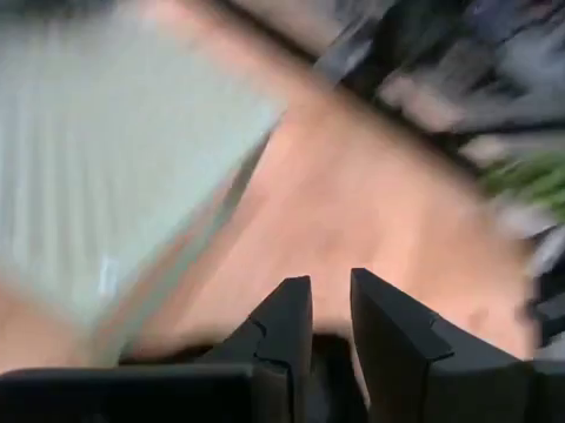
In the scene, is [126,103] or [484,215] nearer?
[126,103]

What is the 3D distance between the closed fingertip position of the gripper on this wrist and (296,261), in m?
0.297

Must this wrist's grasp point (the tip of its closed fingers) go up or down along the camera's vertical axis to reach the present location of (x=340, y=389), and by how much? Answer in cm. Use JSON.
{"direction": "down", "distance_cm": 13.8}

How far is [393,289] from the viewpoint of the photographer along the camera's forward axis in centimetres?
8.9

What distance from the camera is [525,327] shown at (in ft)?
1.583

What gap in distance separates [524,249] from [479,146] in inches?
7.29

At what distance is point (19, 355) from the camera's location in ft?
0.867

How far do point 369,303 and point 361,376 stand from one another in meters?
0.300

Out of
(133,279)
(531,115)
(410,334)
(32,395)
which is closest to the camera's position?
(32,395)

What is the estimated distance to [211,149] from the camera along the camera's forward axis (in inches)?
10.26

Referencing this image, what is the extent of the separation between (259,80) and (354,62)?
17.3cm

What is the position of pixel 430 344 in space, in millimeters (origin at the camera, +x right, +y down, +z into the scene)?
(25, 22, 62)

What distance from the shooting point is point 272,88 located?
1.893 ft

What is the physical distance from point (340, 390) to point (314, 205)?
21.4 cm

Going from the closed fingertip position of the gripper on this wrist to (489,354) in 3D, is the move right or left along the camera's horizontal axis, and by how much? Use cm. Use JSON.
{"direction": "right", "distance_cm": 2.0}

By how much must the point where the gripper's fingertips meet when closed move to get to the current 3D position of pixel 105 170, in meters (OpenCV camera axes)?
(-0.112, -0.043, 0.107)

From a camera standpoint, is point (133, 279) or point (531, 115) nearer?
point (133, 279)

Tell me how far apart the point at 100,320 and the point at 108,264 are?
28mm

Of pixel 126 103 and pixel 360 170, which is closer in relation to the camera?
pixel 126 103

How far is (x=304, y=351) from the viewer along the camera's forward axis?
3.07 inches

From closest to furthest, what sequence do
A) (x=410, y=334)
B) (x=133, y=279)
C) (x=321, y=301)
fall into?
1. (x=410, y=334)
2. (x=133, y=279)
3. (x=321, y=301)

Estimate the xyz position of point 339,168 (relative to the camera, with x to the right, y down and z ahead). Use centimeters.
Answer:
(7.9, -5.9, 52.9)

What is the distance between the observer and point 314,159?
0.520m

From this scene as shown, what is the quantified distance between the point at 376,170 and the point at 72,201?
1.443 ft

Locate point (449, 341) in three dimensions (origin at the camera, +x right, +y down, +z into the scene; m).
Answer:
(0.028, 0.022, 0.063)

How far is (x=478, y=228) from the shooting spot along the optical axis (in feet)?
1.886

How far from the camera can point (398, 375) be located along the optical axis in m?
0.069
